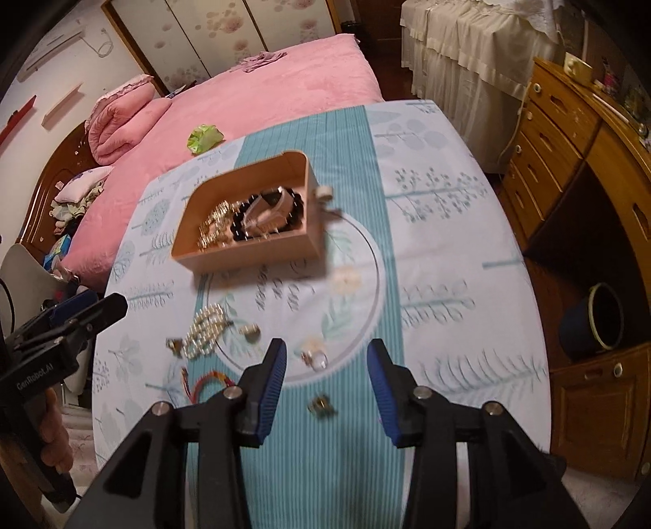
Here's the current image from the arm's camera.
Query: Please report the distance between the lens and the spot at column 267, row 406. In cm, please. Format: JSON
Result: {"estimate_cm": 8.1}
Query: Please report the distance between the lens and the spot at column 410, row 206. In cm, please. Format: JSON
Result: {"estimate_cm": 25.3}
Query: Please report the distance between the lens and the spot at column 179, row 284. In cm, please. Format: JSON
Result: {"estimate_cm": 29.2}
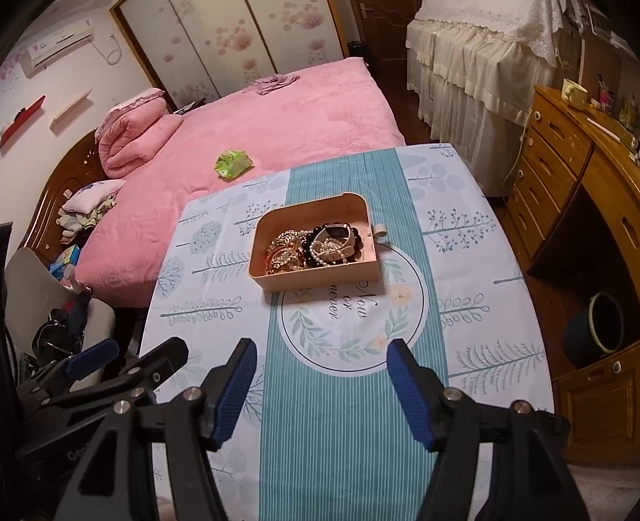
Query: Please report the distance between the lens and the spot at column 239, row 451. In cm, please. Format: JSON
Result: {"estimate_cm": 25.2}
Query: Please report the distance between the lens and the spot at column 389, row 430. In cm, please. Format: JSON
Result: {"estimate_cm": 23.2}
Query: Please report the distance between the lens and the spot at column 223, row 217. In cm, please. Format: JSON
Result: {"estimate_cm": 51.5}
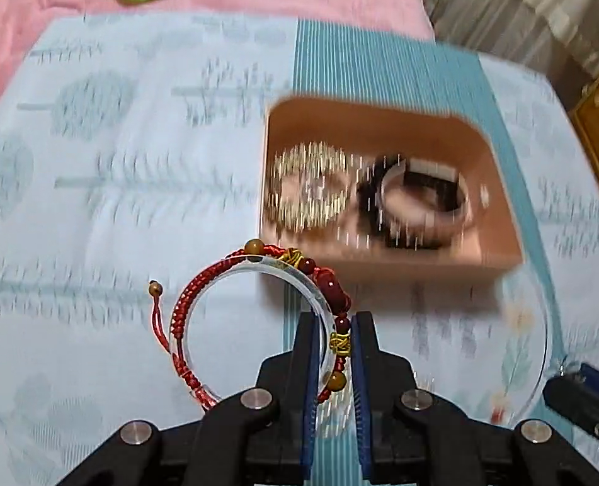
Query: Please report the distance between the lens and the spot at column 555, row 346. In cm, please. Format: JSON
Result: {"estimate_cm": 25.9}
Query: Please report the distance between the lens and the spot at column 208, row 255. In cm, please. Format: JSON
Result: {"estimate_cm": 25.0}
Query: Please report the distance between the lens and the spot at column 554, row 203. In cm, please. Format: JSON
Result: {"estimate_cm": 32.6}
